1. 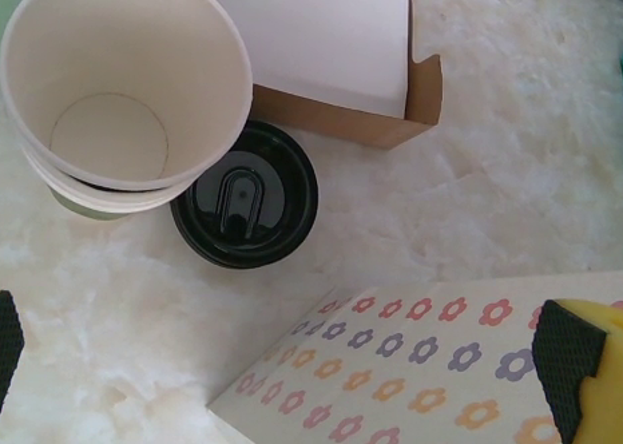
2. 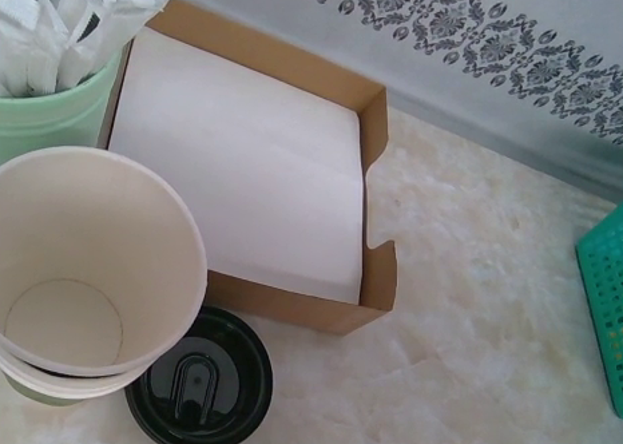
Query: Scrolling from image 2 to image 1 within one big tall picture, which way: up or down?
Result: Down
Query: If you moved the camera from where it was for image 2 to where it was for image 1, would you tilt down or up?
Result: Down
